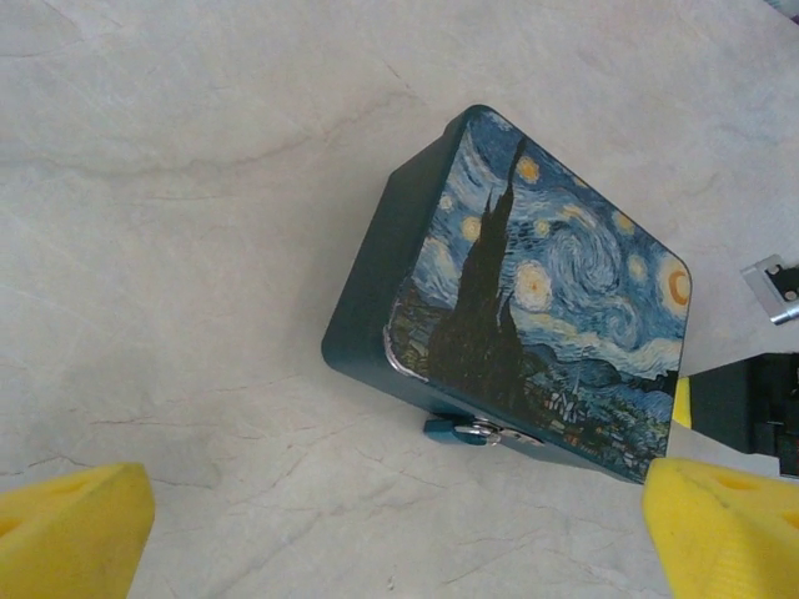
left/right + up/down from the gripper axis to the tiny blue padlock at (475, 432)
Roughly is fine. 2 in to the right; 4 in down
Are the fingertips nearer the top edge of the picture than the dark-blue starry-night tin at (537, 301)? No
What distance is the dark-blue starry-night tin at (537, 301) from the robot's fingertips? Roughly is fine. About 6 in
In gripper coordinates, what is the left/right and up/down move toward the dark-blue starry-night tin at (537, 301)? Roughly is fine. 3 in to the right; 1 in down
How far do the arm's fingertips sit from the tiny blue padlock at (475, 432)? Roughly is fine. About 6 in
